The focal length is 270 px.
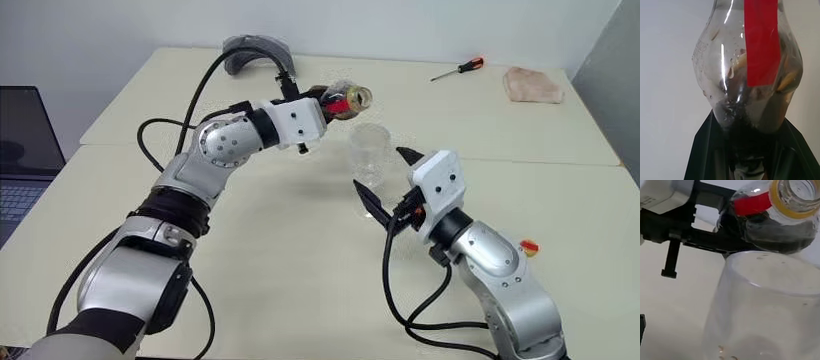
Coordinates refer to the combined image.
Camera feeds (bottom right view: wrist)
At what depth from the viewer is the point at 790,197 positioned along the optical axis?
16.1 cm

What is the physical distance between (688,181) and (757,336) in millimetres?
93

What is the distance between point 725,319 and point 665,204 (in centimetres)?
7.7

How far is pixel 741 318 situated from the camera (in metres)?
0.143

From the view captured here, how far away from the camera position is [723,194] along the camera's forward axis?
0.204 meters

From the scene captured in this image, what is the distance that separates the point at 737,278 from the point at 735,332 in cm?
2.9

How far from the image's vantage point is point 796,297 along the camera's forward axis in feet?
0.426

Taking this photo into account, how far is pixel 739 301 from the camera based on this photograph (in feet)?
0.464

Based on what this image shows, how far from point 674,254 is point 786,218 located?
88 mm

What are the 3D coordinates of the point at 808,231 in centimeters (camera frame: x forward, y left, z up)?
(18.2, -5.0, 2.4)

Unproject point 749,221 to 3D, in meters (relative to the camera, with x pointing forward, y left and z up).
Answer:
(0.182, -0.012, 0.031)

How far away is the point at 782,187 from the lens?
0.523 feet

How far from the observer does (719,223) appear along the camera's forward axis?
208 mm

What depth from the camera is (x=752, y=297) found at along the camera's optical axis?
13.7 centimetres
